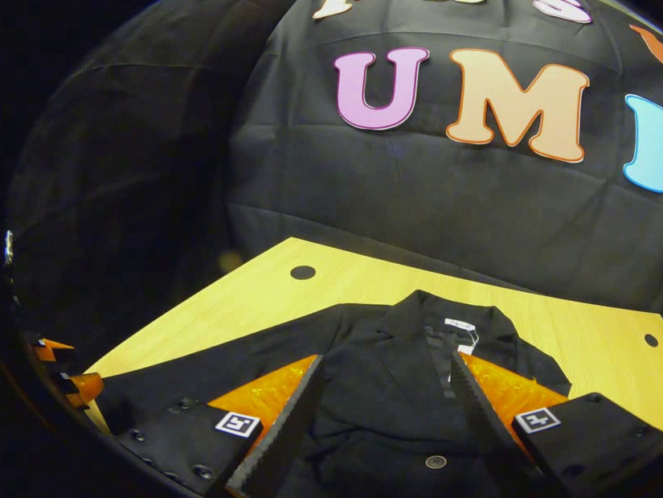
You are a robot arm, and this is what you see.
Q: If you stretched a string from the collar at (436, 313) straight to the button at (435, 461), how long would it be (m)?
A: about 0.286 metres
Q: If you stretched a string from the spot at (240, 382) straight to the table at (581, 329), how long would it be (m)?
A: about 0.608 metres
Q: If you stretched a string from the stretched sleeve at (235, 353) straight to the spot at (386, 347), how long would it be (m)?
A: about 0.218 metres
